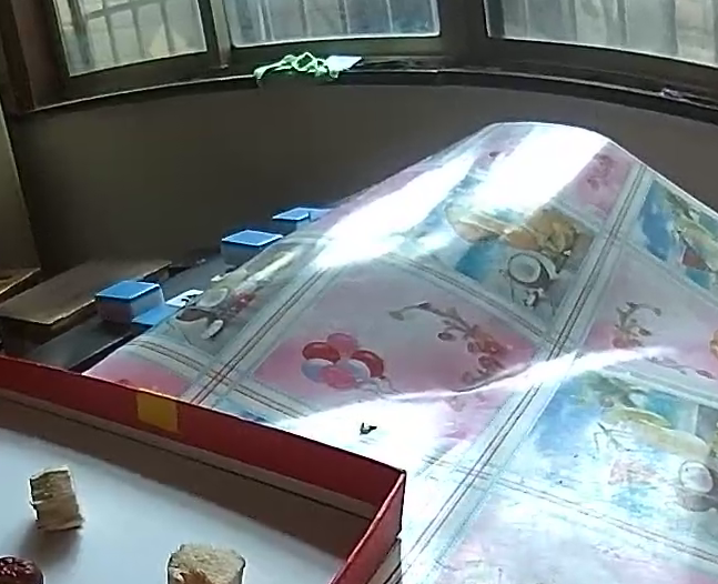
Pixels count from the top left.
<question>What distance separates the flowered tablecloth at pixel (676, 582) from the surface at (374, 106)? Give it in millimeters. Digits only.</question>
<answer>1343</answer>
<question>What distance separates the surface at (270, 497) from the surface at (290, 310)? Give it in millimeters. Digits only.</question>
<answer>155</answer>
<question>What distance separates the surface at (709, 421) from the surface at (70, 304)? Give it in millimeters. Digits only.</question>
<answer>1278</answer>
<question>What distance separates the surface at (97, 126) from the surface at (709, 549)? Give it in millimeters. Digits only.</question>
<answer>1870</answer>
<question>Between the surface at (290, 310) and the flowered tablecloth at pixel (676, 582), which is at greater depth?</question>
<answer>surface at (290, 310)</answer>
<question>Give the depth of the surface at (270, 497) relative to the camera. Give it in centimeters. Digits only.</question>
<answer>27.9</answer>
